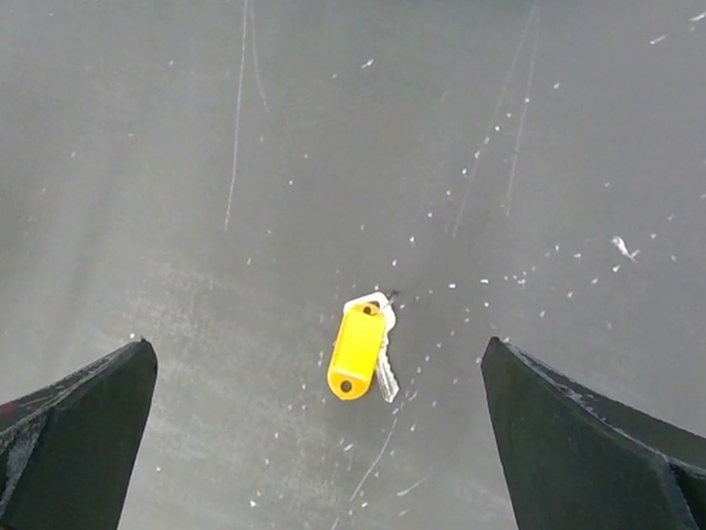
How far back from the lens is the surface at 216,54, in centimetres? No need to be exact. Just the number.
32
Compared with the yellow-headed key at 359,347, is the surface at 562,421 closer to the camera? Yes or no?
Yes
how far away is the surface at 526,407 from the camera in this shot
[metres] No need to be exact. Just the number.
0.12
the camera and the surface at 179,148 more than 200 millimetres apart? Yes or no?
Yes
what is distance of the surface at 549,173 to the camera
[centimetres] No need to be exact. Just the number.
28
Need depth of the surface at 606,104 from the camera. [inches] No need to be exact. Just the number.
11
